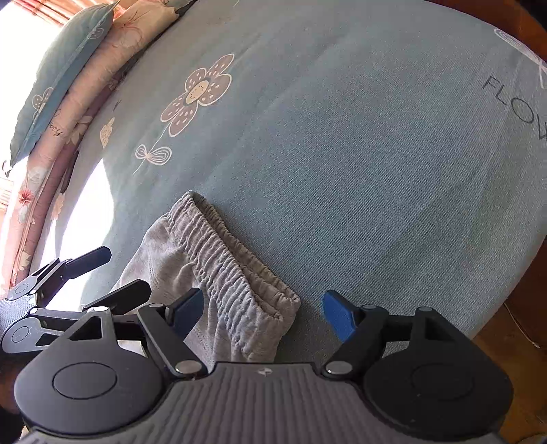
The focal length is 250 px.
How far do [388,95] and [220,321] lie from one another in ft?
0.750

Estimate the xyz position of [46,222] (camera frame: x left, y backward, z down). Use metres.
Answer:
(0.903, -0.760, -0.052)

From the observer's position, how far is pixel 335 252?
0.178m

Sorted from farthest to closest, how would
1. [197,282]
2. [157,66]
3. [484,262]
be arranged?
1. [157,66]
2. [197,282]
3. [484,262]

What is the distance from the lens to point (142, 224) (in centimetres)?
31.8

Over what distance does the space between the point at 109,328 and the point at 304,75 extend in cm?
27.5

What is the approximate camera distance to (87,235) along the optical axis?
0.434m

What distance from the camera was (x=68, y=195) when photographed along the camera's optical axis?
616mm

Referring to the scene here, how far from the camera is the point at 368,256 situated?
165 millimetres

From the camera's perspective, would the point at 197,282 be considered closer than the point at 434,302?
No

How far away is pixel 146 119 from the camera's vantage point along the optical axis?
0.413 meters

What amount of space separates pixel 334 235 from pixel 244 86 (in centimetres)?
22.3

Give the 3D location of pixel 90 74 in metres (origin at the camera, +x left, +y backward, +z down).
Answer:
(0.589, -0.573, -0.542)

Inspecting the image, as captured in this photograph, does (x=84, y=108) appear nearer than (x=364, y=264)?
No

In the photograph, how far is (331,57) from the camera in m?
0.220

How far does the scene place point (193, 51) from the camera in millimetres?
405

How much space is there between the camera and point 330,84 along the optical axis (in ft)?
0.695

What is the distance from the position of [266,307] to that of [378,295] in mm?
76

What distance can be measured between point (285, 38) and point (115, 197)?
0.375m

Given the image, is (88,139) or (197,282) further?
(88,139)

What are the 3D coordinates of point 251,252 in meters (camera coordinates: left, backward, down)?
(0.012, -0.212, 0.014)

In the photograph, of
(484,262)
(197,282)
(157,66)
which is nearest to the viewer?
(484,262)

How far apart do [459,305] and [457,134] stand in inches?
4.96
